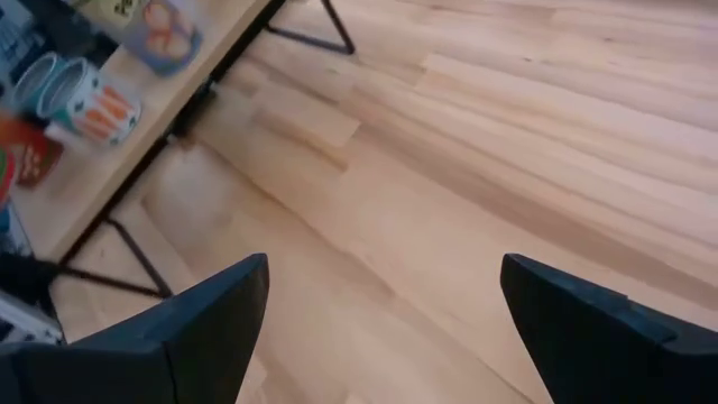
(1) Estimate the distance from the camera to the surface at (205,375).
A) 25.0 cm B) 16.4 cm C) 10.7 cm D) 7.0 cm
Solution: D) 7.0 cm
(2) What's the range from the camera to the surface at (342,345)?
A) 57.7 cm B) 20.0 cm C) 34.0 cm
Solution: C) 34.0 cm
(3) Would you say the surface at (532,102) lies more than 20 cm from where the camera is?
A) No B) Yes
Solution: B) Yes
(4) Kindly provide the distance between the surface at (303,339) and the surface at (532,102).
A) 32.8 cm B) 67.4 cm
Solution: A) 32.8 cm
